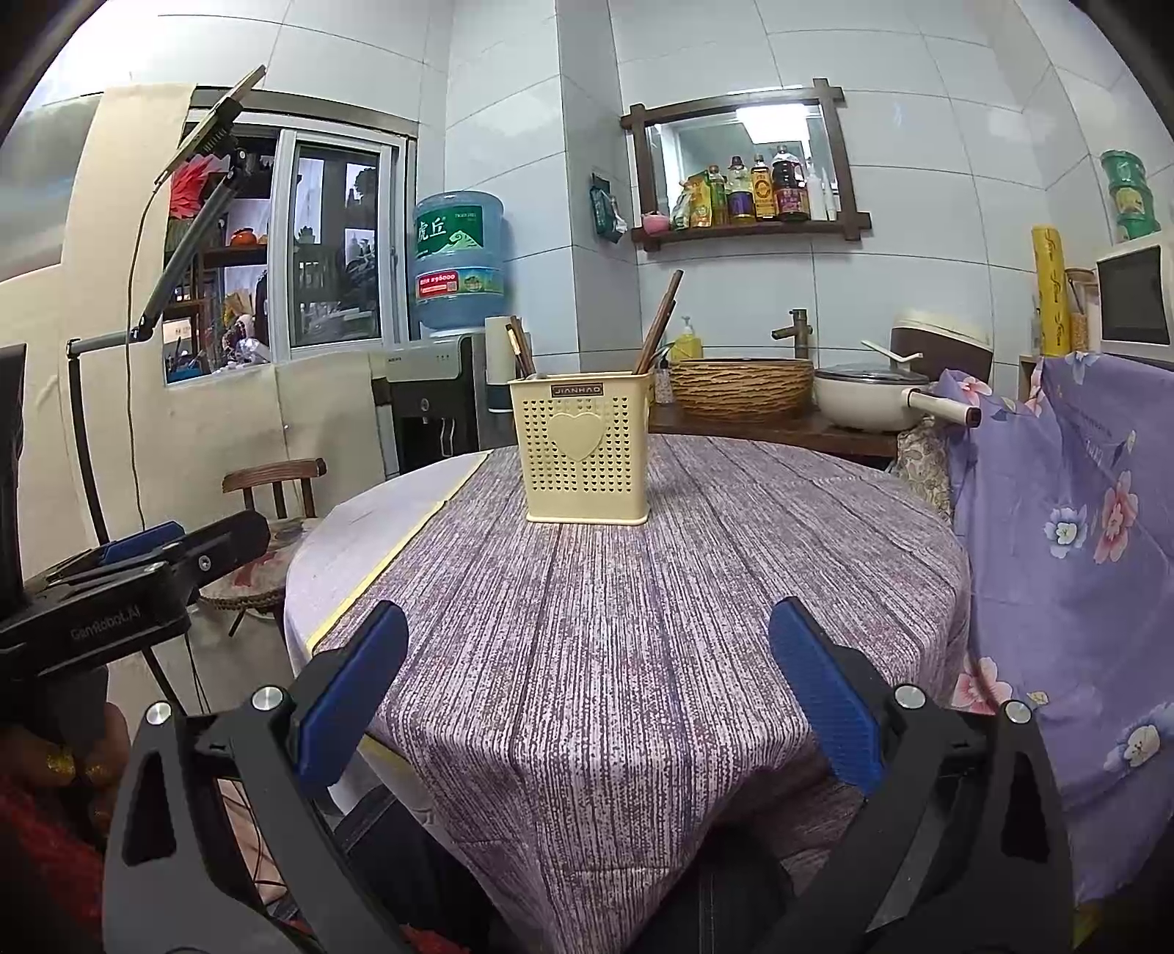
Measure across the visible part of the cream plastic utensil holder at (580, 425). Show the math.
True size ≈ 13.3 cm
Edges: (519, 448), (646, 448)
Apparent size = 646 − 519 = 127 px
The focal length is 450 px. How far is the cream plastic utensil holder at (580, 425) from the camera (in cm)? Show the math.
Depth = focal length × true size / apparent size = 450 × 13.3 / 127 = 47.1 cm
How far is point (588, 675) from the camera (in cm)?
24.7
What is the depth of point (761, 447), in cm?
77.0
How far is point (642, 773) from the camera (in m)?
0.18
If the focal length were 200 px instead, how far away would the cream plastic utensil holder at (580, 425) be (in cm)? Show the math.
Depth = focal length × true size / apparent size = 200 × 13.3 / 127 = 20.9 cm
